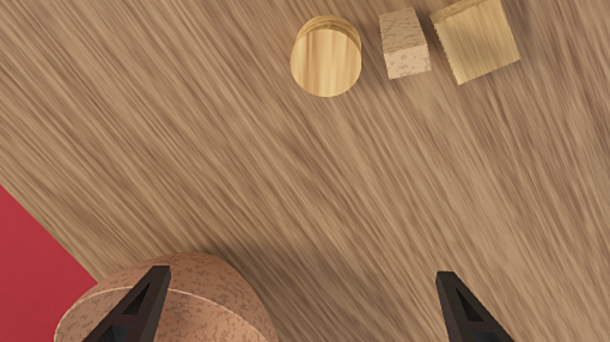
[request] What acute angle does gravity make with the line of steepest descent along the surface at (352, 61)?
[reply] About 90°
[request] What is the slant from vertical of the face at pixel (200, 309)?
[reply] About 90°
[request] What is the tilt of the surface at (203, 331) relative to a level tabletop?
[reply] About 51°
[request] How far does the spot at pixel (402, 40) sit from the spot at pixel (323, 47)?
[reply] About 5 centimetres
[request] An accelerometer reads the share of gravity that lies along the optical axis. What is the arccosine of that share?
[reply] About 33°
